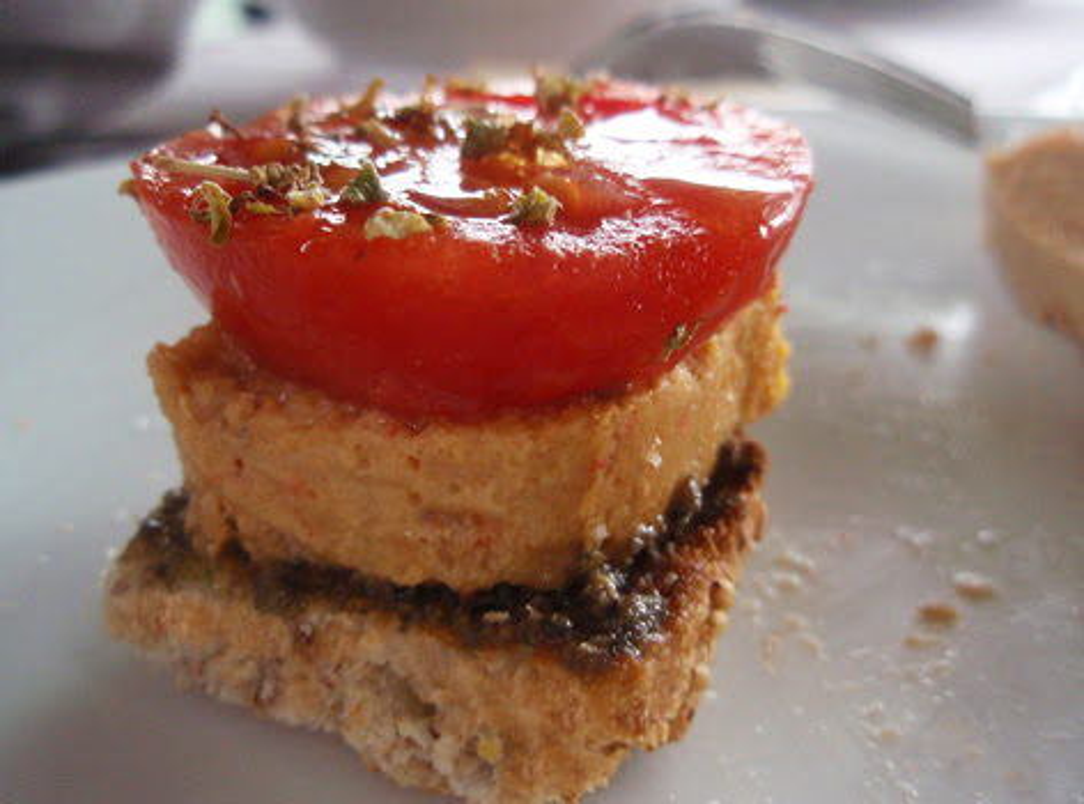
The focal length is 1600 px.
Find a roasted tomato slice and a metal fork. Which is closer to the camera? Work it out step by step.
Roasted tomato slice: at (476, 237), depth ~ 10.6 cm
Metal fork: at (798, 65), depth ~ 21.8 cm
Depths: 10.6 < 21.8
Answer: roasted tomato slice
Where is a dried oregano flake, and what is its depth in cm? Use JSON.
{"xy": [396, 223], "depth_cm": 10.5}
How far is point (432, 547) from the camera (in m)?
0.115
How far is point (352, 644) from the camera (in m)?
0.118
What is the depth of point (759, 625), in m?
0.134
